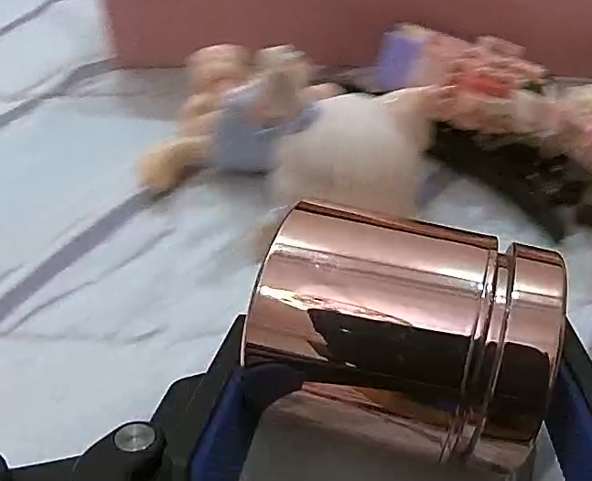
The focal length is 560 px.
- the rose-gold metal canister located at (x=400, y=311) depth value: 92 millimetres
- nearer of the spot at pixel (x=50, y=304) and the spot at pixel (x=510, y=402): The spot at pixel (x=510, y=402)
- viewer distance to the spot at pixel (x=312, y=292): 96 millimetres
